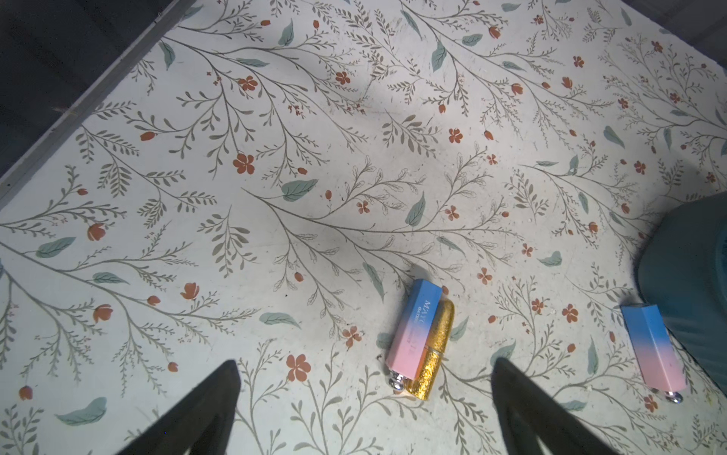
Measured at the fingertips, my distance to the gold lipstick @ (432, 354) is 0.124 m.
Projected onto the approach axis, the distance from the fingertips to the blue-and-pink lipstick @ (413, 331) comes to 0.081 m.
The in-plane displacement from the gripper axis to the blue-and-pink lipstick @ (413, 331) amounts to 0.039 m right and 0.069 m down.
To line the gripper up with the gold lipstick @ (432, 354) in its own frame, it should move 0.054 m right and 0.084 m down.
